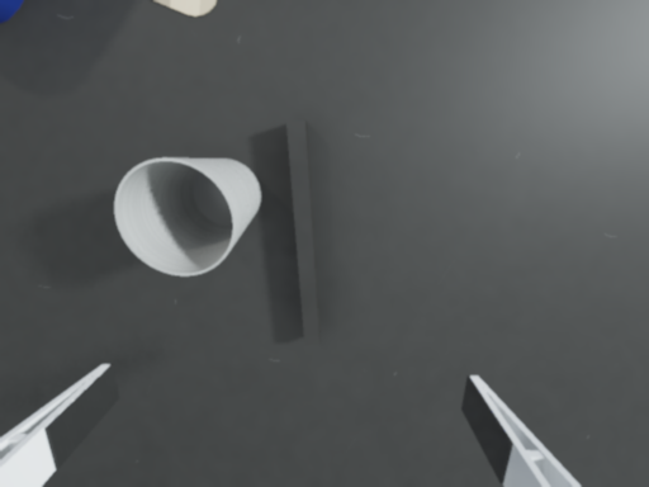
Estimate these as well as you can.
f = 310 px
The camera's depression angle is 71°.
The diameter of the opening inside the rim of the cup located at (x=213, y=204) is 0.047 metres.
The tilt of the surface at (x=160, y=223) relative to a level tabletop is 86°.
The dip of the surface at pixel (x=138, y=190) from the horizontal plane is 87°.
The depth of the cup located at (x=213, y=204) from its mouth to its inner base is 0.062 metres.
